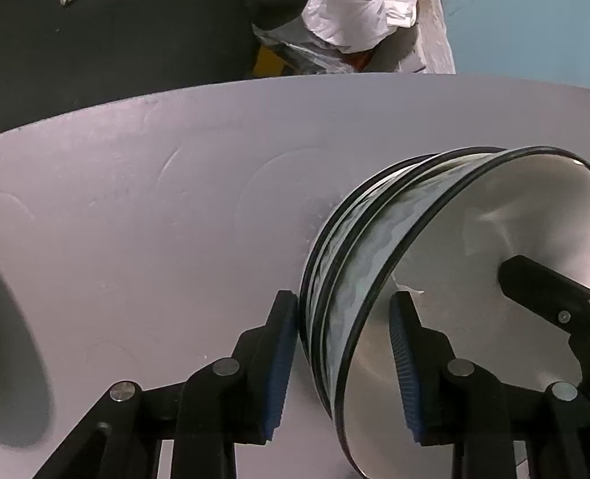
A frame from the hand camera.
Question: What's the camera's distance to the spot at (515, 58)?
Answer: 29.6 centimeters.

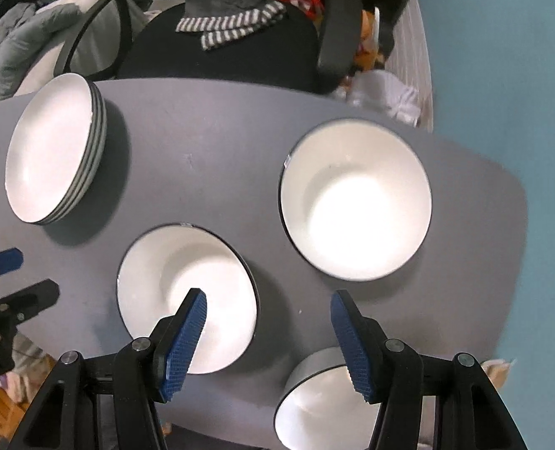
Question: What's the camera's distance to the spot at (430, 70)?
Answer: 46.5 centimeters.

